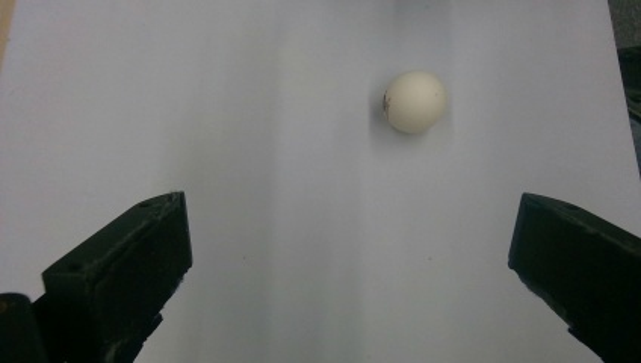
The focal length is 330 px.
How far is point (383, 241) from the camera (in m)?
0.225
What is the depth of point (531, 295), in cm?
20.5
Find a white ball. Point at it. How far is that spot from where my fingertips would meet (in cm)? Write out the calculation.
Where the fingertips would meet: at (348, 203), depth ≈ 11.4 cm
White ball: at (414, 102), depth ≈ 20.3 cm
Forward = object depth − fingertip depth = 20.3 − 11.4 = 8.9 cm
Right of the fingertips ≈ 4.9 cm
Down from the fingertips ≈ -5.7 cm
Distance = √(forward² + right² + down²) = √(8.9² + 4.9² + (-5.7)²) = 11.6 cm
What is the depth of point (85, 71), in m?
0.294
